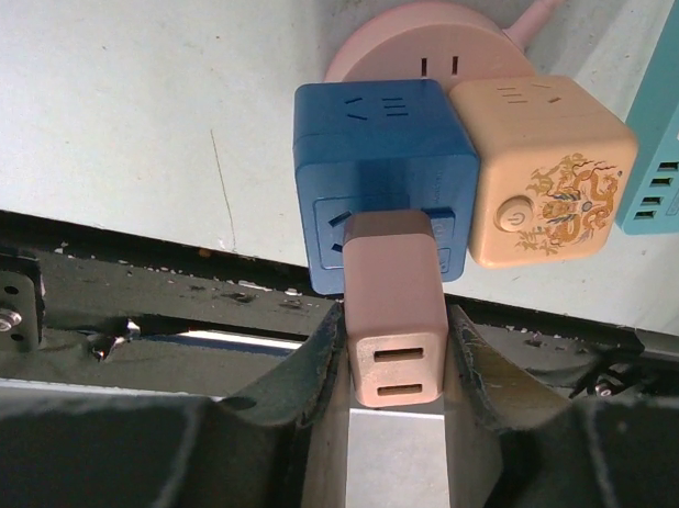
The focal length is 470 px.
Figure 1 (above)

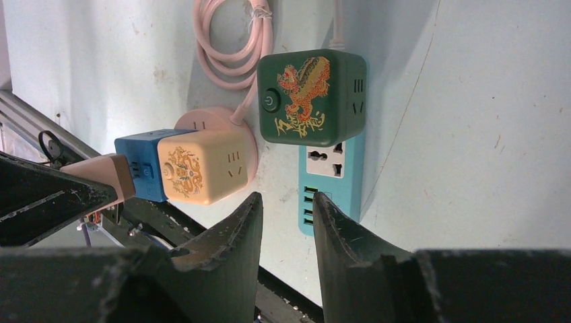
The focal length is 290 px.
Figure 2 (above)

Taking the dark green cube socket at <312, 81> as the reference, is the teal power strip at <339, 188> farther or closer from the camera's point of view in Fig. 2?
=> Farther
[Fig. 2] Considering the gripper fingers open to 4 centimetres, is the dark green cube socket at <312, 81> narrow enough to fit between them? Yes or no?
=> No
